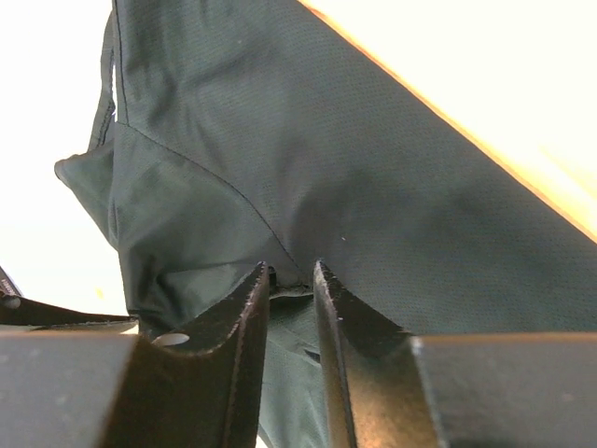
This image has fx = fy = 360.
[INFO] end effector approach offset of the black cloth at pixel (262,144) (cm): 6.4
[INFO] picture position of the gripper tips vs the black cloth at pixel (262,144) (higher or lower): lower
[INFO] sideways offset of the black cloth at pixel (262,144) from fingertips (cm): left 1.5
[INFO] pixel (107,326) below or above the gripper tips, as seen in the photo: below
